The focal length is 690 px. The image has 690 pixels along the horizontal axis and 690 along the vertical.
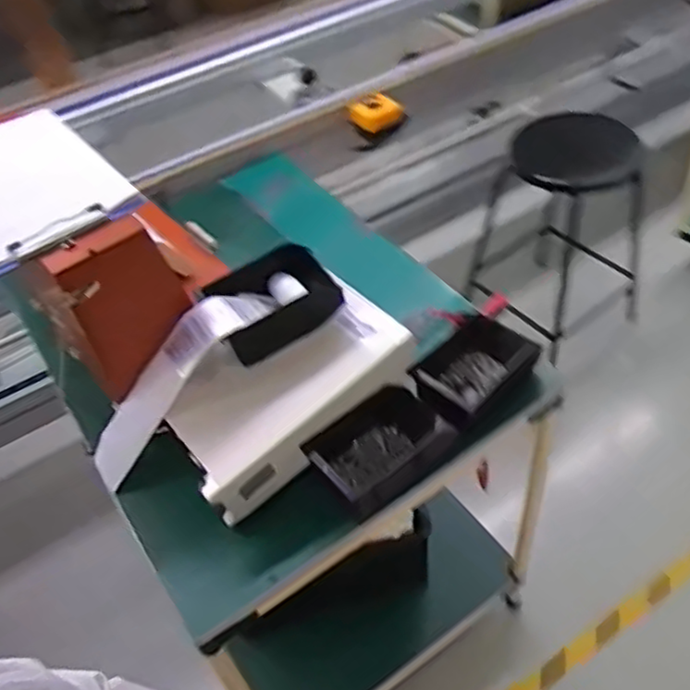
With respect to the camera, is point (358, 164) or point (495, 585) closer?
point (495, 585)

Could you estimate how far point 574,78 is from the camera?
8.003 feet

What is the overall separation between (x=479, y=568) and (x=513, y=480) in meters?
0.192

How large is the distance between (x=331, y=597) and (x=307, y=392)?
2.131 feet

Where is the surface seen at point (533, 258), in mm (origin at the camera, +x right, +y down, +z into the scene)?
(569, -261, 2090)

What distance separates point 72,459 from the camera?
1856 millimetres

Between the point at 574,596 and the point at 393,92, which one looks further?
the point at 574,596

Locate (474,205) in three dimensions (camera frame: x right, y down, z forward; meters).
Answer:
(0.352, -0.377, 1.874)

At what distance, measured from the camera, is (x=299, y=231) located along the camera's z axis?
1.384 m

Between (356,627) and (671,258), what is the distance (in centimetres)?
157.2

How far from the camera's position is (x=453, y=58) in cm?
157.2

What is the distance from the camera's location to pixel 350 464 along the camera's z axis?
0.900 meters

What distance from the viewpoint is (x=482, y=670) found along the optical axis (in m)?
1.428

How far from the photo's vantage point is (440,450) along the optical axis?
886 mm

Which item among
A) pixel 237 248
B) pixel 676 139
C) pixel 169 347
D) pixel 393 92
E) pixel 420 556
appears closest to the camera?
pixel 169 347

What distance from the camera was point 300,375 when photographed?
2.893ft

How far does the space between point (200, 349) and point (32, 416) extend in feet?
2.540

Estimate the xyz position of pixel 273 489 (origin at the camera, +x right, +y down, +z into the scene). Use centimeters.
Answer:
(-8.9, 17.9, 85.8)

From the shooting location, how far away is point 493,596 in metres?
1.388

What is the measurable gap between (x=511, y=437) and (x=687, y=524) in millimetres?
1244

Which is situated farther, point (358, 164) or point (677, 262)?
point (677, 262)

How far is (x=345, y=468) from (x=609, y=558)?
1726mm

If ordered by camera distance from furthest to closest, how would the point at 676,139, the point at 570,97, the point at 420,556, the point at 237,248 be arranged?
the point at 570,97, the point at 676,139, the point at 420,556, the point at 237,248
